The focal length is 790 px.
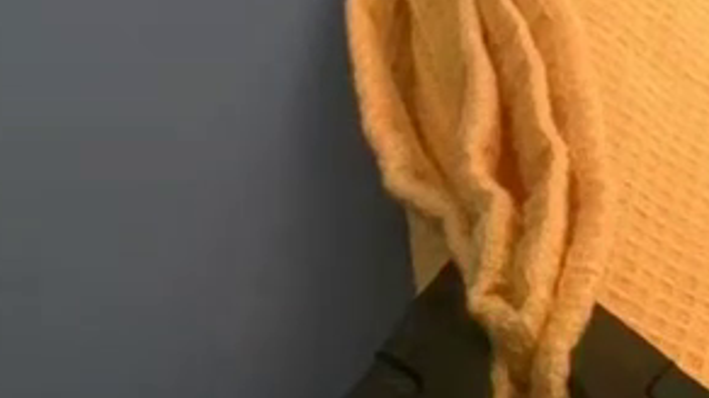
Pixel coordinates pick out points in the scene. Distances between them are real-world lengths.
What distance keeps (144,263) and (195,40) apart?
0.039m

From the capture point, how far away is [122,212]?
0.121 m

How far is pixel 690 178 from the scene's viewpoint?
0.490 feet

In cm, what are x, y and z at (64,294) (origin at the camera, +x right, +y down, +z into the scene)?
(-4.0, 1.3, 11.5)

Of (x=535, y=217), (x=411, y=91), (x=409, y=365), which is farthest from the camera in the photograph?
(x=411, y=91)

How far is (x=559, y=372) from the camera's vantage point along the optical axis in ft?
0.247

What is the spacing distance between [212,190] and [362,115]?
2.7 cm

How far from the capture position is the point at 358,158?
13.5cm

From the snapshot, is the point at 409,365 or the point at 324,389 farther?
the point at 324,389

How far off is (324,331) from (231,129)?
0.036 m

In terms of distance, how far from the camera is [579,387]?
0.070m

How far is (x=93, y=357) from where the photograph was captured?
0.113 meters

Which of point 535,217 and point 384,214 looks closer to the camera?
point 535,217

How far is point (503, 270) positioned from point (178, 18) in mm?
73

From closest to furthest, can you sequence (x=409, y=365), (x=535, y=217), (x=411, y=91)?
(x=409, y=365)
(x=535, y=217)
(x=411, y=91)

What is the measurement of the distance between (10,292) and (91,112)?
2.9cm

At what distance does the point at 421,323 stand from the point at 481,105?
48mm

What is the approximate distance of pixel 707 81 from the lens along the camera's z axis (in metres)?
0.159

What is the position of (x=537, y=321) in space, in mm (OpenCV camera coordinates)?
(20, 13, 85)

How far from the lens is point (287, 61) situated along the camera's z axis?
13.8 cm

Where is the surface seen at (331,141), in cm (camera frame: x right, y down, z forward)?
(-0.4, -1.0, 13.5)

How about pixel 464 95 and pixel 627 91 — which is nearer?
pixel 464 95

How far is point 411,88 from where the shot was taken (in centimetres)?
13.2
